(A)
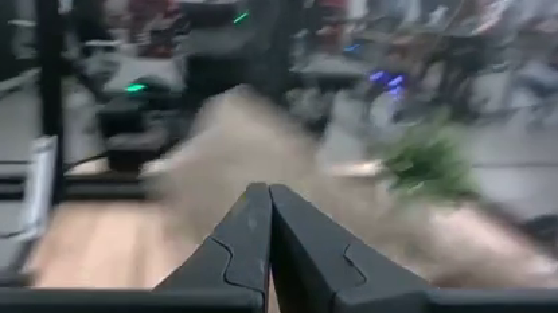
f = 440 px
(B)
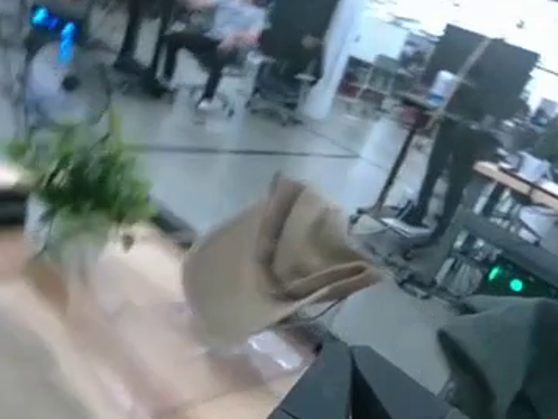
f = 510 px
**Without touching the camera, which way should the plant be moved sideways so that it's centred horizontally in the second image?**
right

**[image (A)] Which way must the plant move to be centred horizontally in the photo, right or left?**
left

